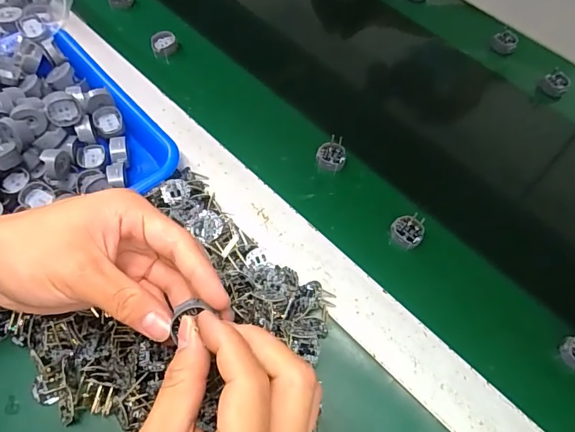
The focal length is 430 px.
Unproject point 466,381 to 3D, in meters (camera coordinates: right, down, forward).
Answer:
(0.138, 0.128, 0.331)

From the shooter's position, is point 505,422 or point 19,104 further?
point 19,104

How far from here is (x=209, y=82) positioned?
48.7 centimetres

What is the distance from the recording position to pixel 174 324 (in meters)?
0.225

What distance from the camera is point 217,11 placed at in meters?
0.853

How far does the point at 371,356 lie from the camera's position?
1.112 ft

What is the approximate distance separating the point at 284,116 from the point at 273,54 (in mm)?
445

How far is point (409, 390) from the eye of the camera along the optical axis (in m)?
0.327

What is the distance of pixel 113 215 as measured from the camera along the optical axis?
23.4cm

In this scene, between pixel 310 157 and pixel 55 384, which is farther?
pixel 310 157

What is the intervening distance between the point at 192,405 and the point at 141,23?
1.600ft

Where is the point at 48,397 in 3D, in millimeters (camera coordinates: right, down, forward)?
(-175, 132, 314)

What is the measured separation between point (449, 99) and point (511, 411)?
73.3cm

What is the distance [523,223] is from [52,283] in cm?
70.4

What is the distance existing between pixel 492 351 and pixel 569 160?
487mm

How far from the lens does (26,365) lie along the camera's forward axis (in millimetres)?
326

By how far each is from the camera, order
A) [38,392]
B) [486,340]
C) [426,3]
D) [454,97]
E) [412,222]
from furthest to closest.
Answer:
1. [454,97]
2. [426,3]
3. [412,222]
4. [486,340]
5. [38,392]

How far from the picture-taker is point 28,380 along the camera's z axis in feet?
1.050

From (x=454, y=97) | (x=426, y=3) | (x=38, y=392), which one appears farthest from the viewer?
(x=454, y=97)

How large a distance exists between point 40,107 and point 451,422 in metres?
0.426

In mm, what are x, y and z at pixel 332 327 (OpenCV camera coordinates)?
(37, 91, 348)

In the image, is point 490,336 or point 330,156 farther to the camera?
point 330,156

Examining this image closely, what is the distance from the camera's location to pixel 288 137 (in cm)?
44.7
